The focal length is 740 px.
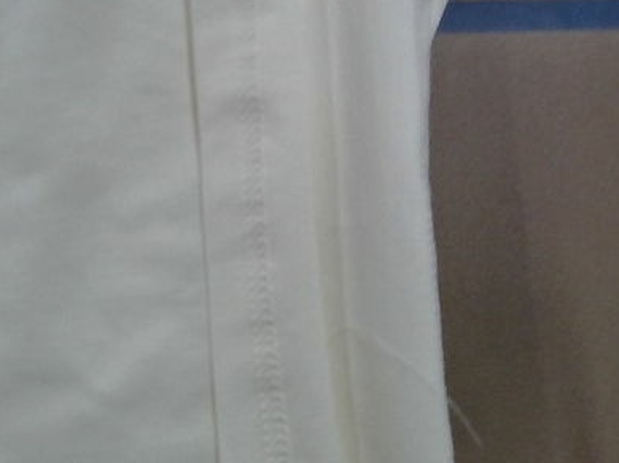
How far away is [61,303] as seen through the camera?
198 millimetres

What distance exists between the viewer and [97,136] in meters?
0.205

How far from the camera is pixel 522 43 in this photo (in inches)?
8.53

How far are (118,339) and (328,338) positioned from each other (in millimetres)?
57

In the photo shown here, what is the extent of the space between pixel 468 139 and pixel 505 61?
0.084 ft

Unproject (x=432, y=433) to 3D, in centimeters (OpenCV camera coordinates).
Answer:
(3.1, 5.1, 18.8)

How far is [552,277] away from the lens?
8.18 inches

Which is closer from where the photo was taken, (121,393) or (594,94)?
(121,393)

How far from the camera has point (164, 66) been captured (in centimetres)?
20.7

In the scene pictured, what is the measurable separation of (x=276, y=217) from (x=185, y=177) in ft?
0.092

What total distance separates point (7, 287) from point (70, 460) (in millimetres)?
50

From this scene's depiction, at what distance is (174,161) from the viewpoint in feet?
0.666

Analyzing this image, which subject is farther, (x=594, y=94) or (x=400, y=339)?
(x=594, y=94)

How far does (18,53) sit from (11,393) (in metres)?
0.095

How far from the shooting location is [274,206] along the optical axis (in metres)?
0.198

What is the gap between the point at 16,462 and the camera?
0.193 metres

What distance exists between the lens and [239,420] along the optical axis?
0.193 metres

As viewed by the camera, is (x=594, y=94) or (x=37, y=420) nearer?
(x=37, y=420)

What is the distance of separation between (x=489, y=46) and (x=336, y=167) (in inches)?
2.39

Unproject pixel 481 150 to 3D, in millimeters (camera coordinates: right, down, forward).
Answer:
(49, -23, 212)

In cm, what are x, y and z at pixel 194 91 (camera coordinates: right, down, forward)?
(-3.2, -3.9, 20.5)
